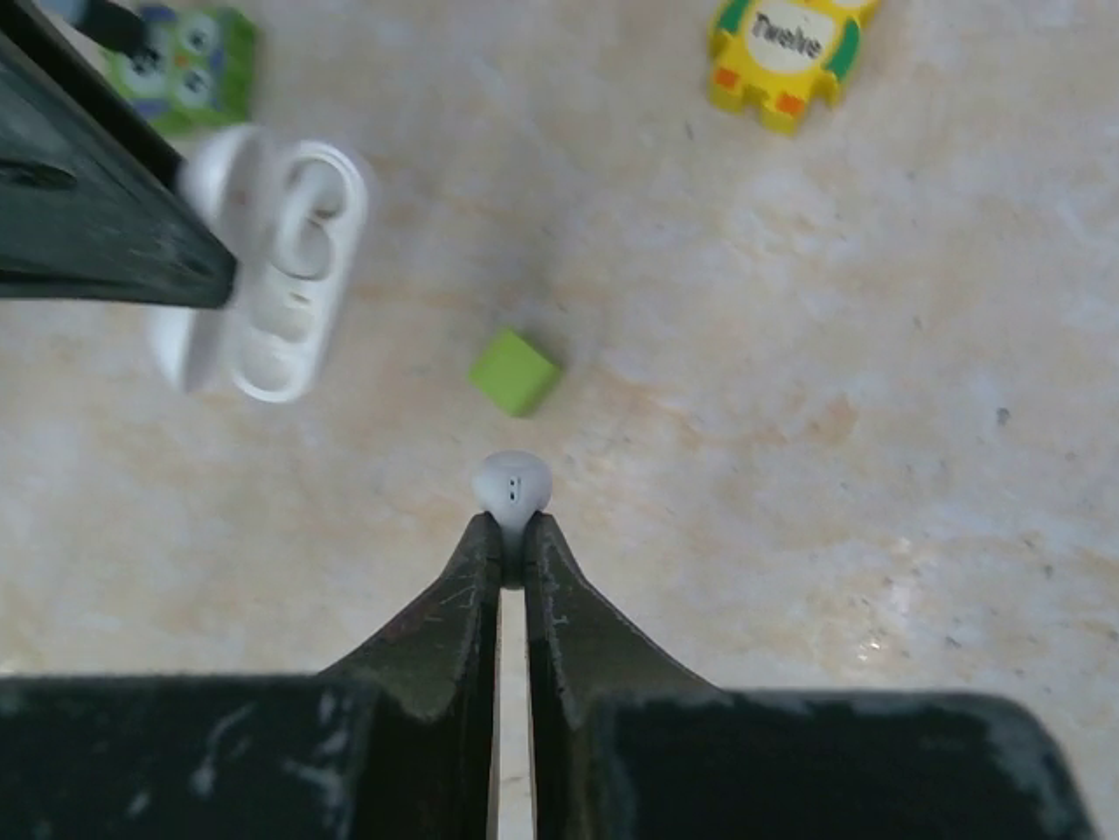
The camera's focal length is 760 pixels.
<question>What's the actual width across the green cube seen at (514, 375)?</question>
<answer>2.8 centimetres or so.</answer>
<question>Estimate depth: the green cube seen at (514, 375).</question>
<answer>The camera is 28.4 centimetres from the green cube seen at (514, 375).</answer>
